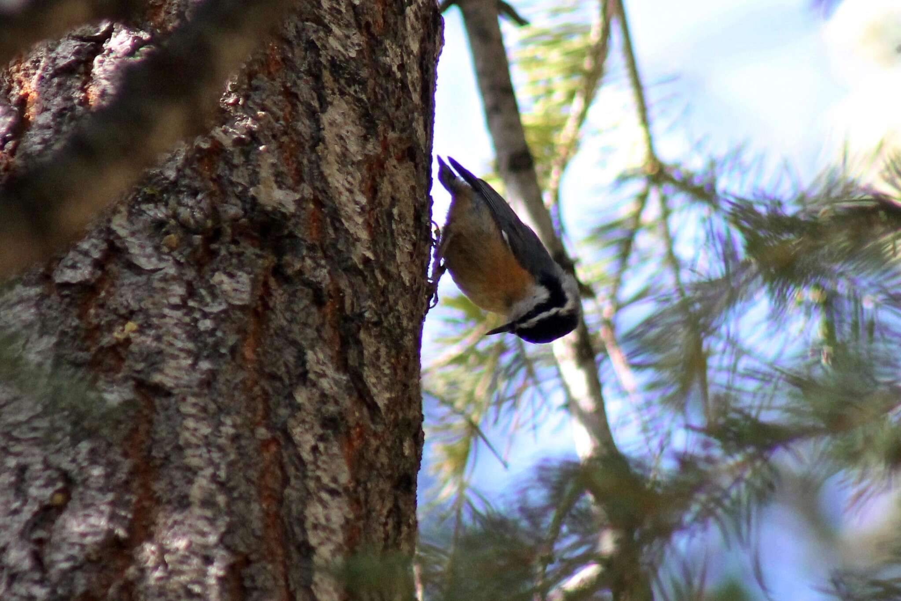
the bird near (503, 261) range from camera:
67.5 cm.
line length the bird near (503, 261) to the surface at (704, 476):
32.6 cm.
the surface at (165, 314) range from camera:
40.1 cm.
